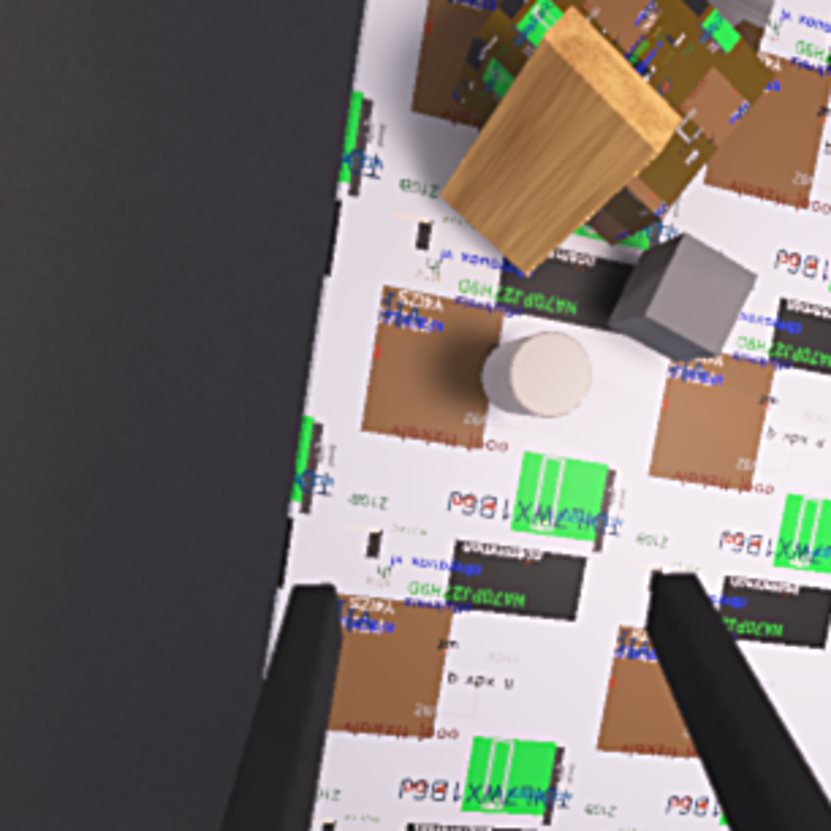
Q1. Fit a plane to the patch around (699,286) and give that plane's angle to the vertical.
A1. 90 degrees

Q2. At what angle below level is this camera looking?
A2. 83 degrees

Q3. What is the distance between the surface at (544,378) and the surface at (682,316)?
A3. 75mm

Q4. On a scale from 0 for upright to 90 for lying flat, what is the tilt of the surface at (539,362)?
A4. 90 degrees

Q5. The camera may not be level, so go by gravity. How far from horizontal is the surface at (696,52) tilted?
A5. 0 degrees

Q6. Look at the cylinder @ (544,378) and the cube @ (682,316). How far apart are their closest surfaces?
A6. 36mm

